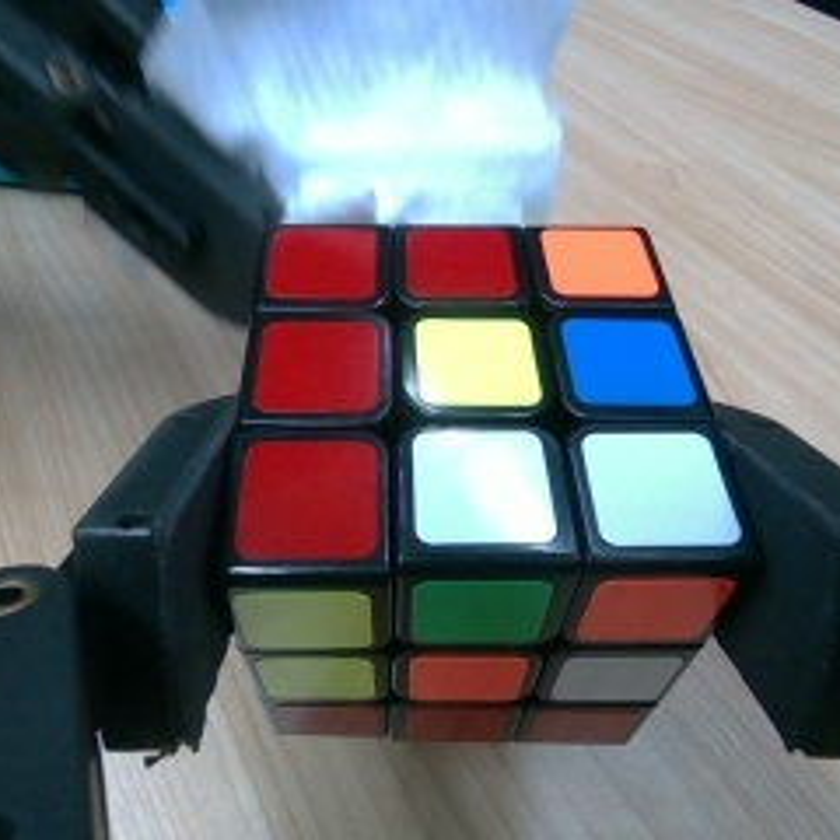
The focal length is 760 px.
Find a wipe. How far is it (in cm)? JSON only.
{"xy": [379, 103], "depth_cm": 12.0}
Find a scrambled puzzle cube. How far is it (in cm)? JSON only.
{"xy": [488, 537], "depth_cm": 7.0}
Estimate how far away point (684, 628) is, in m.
0.08
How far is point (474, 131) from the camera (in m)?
0.12
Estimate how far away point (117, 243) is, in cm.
27.2
